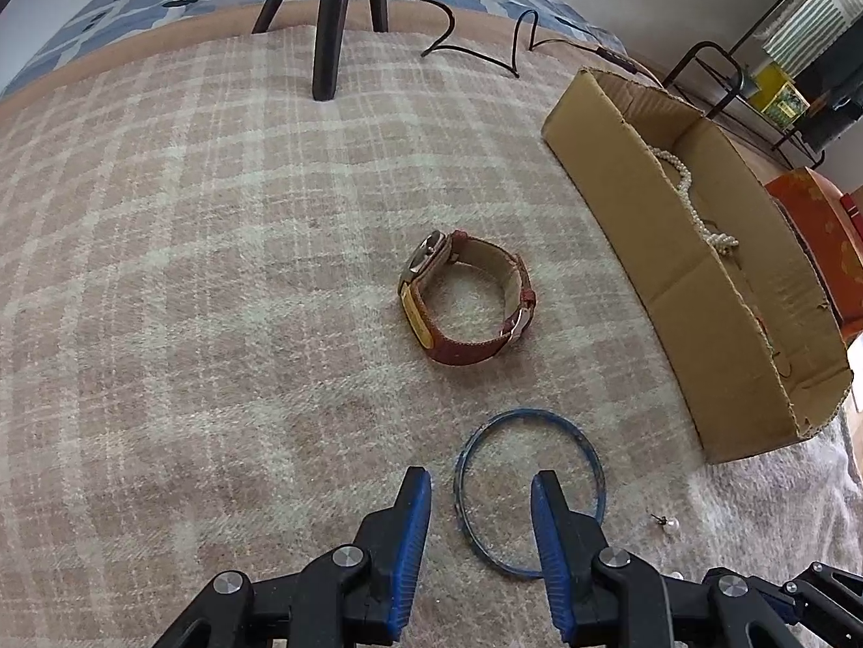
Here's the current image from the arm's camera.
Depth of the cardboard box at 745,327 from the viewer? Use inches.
Approx. 6in

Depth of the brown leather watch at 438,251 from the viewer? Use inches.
Approx. 6in

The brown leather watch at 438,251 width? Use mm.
Approx. 54mm

